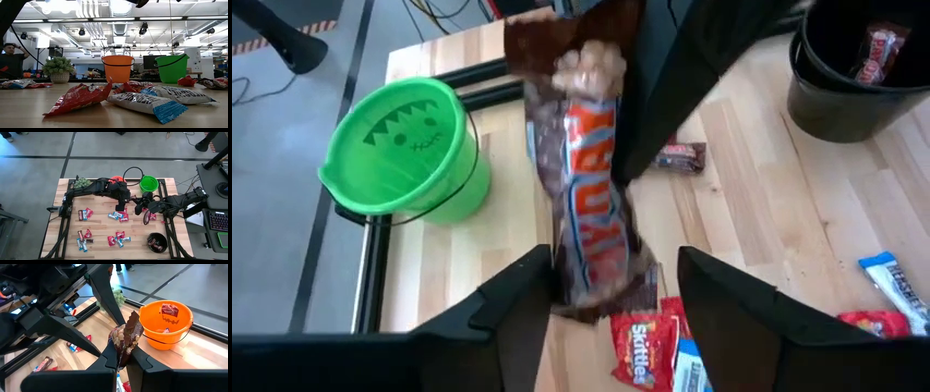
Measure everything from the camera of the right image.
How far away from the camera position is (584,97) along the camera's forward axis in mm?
81

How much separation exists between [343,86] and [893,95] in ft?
7.950

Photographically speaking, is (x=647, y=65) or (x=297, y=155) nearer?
(x=647, y=65)

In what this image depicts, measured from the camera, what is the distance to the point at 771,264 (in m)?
0.376

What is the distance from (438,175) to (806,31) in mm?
393

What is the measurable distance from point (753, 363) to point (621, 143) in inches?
2.20

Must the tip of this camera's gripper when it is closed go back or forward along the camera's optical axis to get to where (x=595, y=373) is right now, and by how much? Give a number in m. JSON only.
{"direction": "forward", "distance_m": 0.263}

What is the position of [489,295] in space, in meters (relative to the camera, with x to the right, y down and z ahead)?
(-0.020, 0.020, 0.072)

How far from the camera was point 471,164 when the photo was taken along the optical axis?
0.396 metres

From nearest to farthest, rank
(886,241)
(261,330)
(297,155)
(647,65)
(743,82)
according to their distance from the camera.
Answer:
(647,65), (886,241), (743,82), (261,330), (297,155)

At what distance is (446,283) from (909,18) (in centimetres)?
59.6

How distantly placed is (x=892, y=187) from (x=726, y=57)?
0.415 meters

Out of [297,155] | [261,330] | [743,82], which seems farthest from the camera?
[297,155]

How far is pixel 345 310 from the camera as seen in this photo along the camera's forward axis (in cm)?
143.9

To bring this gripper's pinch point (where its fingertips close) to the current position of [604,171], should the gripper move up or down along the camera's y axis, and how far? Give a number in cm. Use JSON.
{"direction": "up", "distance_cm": 2.6}

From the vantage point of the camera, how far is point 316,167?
1.795 metres

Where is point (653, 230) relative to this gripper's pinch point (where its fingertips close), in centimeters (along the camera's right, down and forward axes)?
(7.2, 1.7, 30.8)

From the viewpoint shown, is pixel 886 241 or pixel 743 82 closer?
pixel 886 241

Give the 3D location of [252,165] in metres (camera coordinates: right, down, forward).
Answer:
(-1.807, -0.189, 1.905)

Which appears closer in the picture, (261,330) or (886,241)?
(886,241)

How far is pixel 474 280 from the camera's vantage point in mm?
443

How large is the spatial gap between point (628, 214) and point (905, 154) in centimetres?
45.7

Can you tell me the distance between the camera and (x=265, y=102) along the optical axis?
208.8 cm

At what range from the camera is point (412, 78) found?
408 mm

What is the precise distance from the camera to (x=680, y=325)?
1.200 feet

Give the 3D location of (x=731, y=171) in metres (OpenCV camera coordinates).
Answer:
(0.177, -0.034, 0.425)

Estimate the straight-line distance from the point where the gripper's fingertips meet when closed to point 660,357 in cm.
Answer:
28.7
